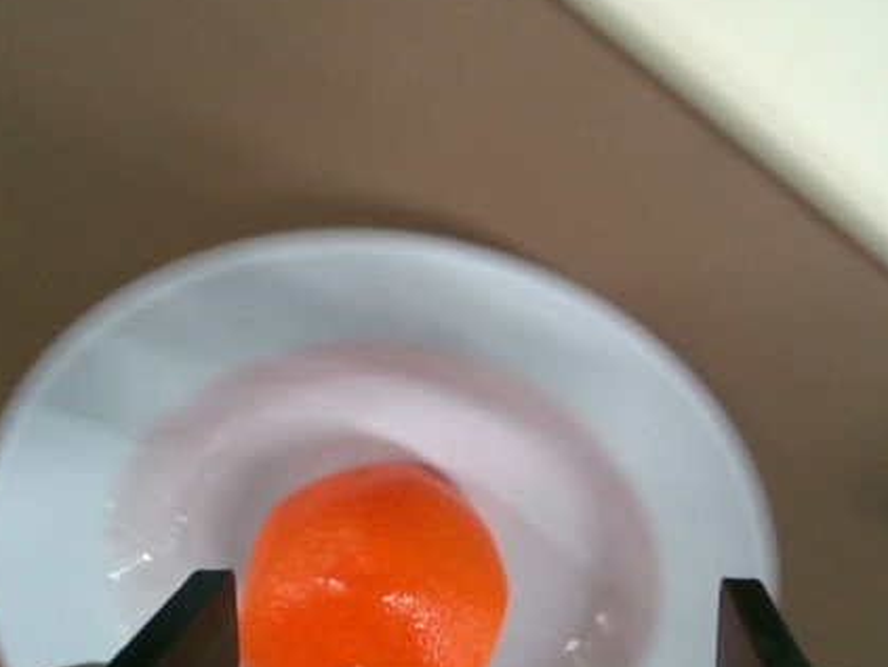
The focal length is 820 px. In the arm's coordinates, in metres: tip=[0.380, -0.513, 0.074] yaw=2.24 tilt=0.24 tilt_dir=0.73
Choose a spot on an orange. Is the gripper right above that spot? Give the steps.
Orange: pixel (373, 602)
Going straight down, the gripper lands at: (489, 455)
Gap right in the image: about -0.027 m
Gap up in the image: about -0.015 m
Image right, in the arm's axes = (cos(yaw), sin(yaw)) = (cos(2.24), sin(2.24)) = (-0.620, 0.784)
Image up, in the arm's axes = (-sin(yaw), cos(yaw)) = (-0.784, -0.620)
Move = gap right * image right + gap up * image up = -0.027 * (-0.620, 0.784) + (-0.015) * (-0.784, -0.620) = (0.029, -0.012) m
Target = tip + move = (0.380, -0.513) + (0.029, -0.012) = (0.409, -0.525) m
Distance to move = sqrt(0.029^2 + (-0.012)^2) = 0.031 m
Lined up (within 0.02 m)? 0.031 >= 0.02, so no
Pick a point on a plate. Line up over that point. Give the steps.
Plate: pixel (670, 432)
Going straight down, the gripper lands at: (489, 455)
Gap right in the image: about 0.048 m
Gap up in the image: about 0.013 m
Image right, in the arm's axes = (cos(yaw), sin(yaw)) = (cos(2.24), sin(2.24)) = (-0.620, 0.784)
Image up, in the arm's axes = (-sin(yaw), cos(yaw)) = (-0.784, -0.620)
Move = gap right * image right + gap up * image up = 0.048 * (-0.620, 0.784) + 0.013 * (-0.784, -0.620) = (-0.040, 0.030) m
Target = tip + move = (0.380, -0.513) + (-0.040, 0.030) = (0.340, -0.483) m
Distance to move = sqrt((-0.040)^2 + 0.030^2) = 0.050 m
Already lined up (within 0.02 m)? 0.050 >= 0.02, so no
